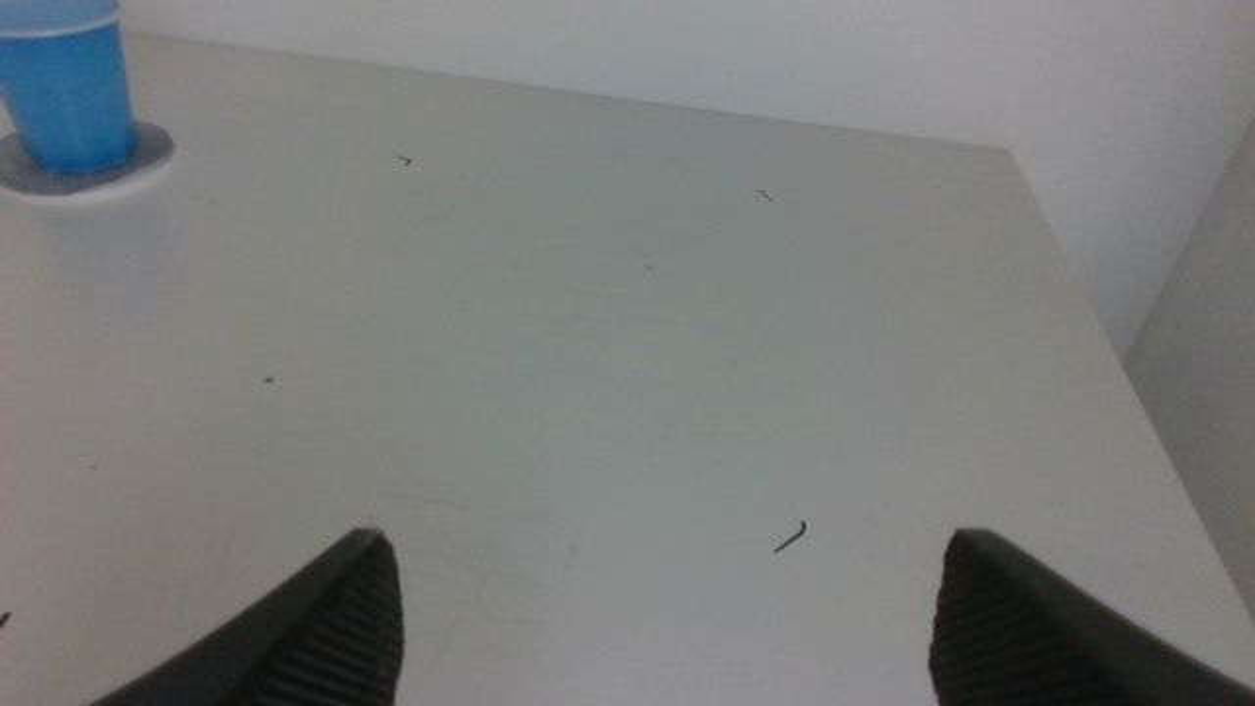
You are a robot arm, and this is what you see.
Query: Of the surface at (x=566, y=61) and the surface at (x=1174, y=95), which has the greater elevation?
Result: The surface at (x=1174, y=95) is higher.
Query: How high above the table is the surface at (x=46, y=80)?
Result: Its height is 5.1 cm.
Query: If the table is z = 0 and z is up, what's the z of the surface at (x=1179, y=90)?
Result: It's 5.6 cm up.
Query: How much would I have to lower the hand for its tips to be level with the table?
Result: The drop is 13.8 cm.
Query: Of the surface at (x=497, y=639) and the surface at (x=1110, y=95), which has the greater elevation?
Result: It's the surface at (x=1110, y=95).
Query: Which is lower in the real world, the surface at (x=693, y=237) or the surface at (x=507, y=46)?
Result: It's the surface at (x=693, y=237).
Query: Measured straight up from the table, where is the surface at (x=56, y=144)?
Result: Its height is 1.7 cm.
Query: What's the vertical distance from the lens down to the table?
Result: The camera is at 23.4 cm.
